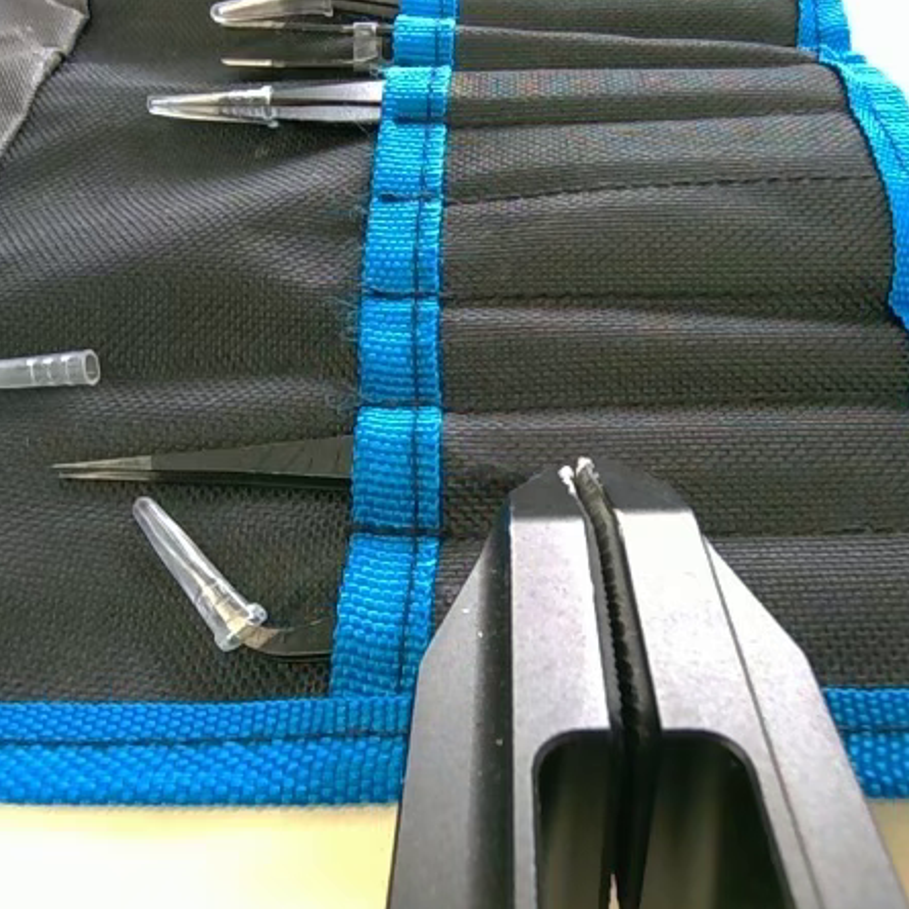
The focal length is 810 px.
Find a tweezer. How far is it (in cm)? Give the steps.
Pixel: (333, 101)
Opposite edges: (148, 106), (380, 101)
Span in pixels = sqrt((380 - 148)^2 + (106 - 101)^2) = 232 px
Actual span ≈ 4.4 cm
Depth = focal length * actual span / span in pixels = 810 * 4.4 / 232 = 15.4 cm
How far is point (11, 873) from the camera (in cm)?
8.8
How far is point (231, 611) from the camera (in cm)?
10.0
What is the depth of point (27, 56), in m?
0.160
